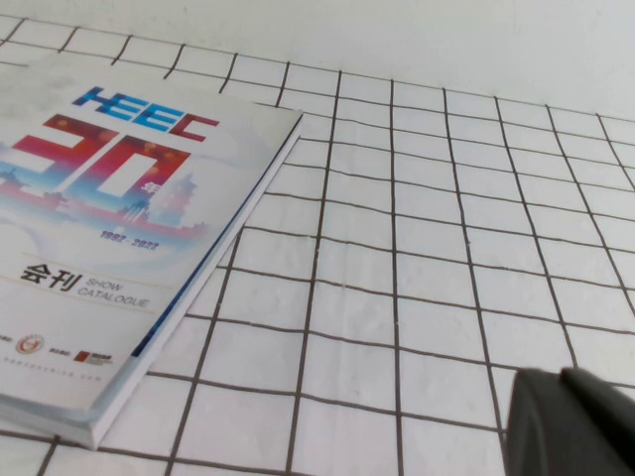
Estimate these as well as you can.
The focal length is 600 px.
**Question:** Determine the distance from the point at (390,43) to the point at (260,401). I need it in centimetres.
**Answer:** 37.5 cm

**Question:** How far do you reckon the point at (631,337) is from the point at (35,68)? I need it in centimetres.
**Answer:** 45.1 cm

**Question:** Farther one, the point at (489,284) or the point at (390,43)?
**Answer:** The point at (390,43)

**Question:** Distance between the point at (288,349) and the point at (489,284) please
I need it in centimetres.
**Answer:** 13.8 cm

